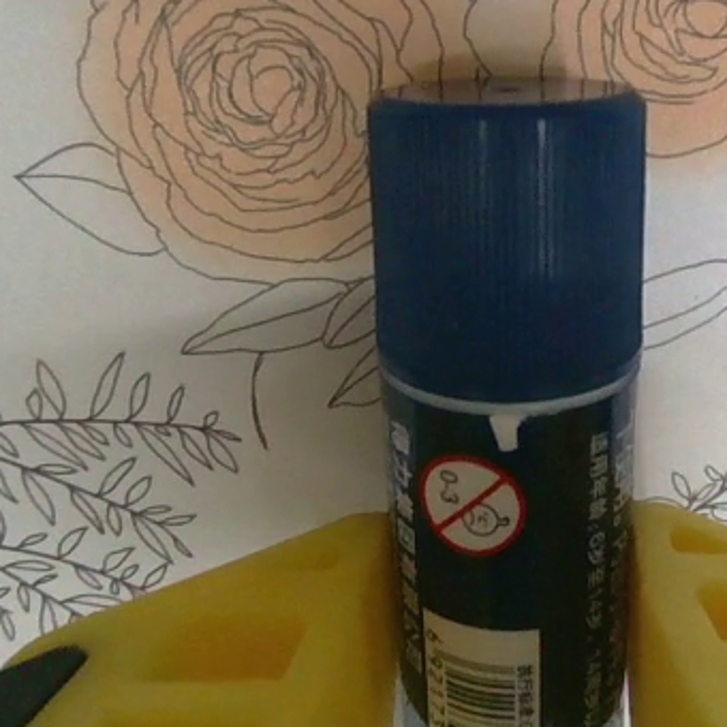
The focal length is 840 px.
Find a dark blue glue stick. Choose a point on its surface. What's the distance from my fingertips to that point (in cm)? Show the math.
Where the fingertips would meet: at (504, 550), depth ~ 9.4 cm
Dark blue glue stick: at (507, 180), depth ~ 6.8 cm
Ahead = object depth - fingertip depth = 6.8 - 9.4 = -2.6 cm
Right of the fingertips ~ 0.0 cm
Down from the fingertips ~ -4.0 cm
Straight-line distance = sqrt(ahead**2 + right**2 + down**2) = sqrt((-2.6)**2 + 0.0**2 + (-4.0)**2) = 4.8 cm
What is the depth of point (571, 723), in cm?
8.1
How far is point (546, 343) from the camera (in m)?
0.07
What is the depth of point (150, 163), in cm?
8.7
